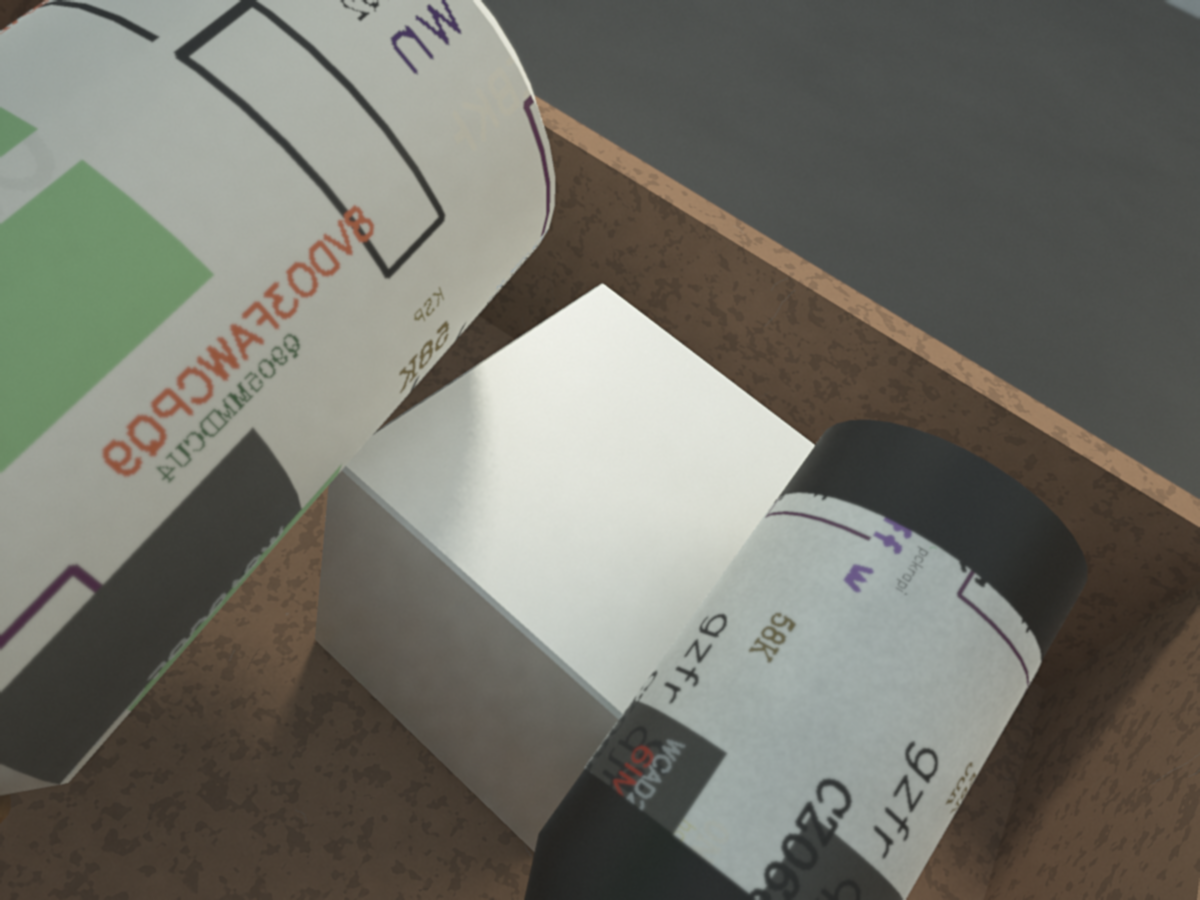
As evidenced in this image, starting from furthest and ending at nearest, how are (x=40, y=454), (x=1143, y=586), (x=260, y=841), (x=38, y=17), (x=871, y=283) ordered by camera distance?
(x=871, y=283) → (x=1143, y=586) → (x=260, y=841) → (x=38, y=17) → (x=40, y=454)

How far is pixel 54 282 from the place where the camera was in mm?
109

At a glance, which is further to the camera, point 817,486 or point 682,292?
point 682,292

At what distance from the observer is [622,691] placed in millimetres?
156

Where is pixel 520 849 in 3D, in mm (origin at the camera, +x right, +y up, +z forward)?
(-17, -85, 204)

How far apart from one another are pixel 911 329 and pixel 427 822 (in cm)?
15.8

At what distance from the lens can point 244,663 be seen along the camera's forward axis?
213 millimetres

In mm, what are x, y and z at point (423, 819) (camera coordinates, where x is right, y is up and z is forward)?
(-37, -78, 203)

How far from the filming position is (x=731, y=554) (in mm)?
179

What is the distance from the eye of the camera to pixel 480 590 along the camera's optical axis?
161 millimetres

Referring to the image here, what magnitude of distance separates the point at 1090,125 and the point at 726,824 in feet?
1.71

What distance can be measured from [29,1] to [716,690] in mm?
305

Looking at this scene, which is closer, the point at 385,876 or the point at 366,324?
the point at 366,324

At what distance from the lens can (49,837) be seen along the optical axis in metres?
0.18

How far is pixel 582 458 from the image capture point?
18.4 centimetres

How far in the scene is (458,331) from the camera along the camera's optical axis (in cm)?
16.3

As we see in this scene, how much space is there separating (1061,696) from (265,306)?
0.747 feet

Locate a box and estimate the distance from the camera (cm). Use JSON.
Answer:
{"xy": [542, 544], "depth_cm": 16.9}
